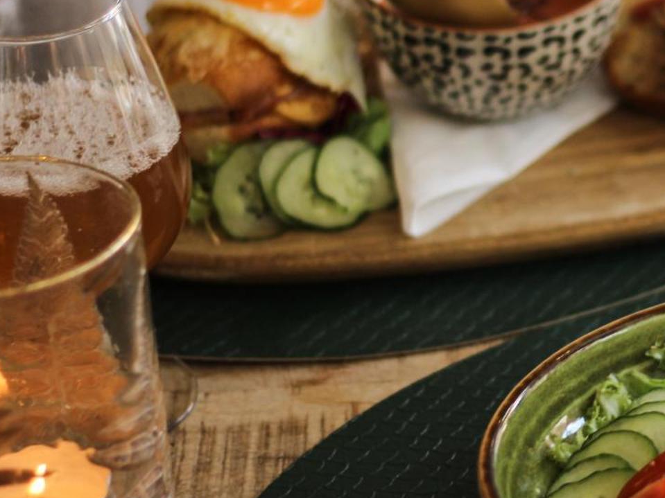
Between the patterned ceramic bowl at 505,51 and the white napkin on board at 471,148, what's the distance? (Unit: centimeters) I get 4.5 cm.
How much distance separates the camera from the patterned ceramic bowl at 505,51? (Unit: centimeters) Estimated at 91.3 cm.
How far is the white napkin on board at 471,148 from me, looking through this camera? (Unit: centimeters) That's 92.4 cm.
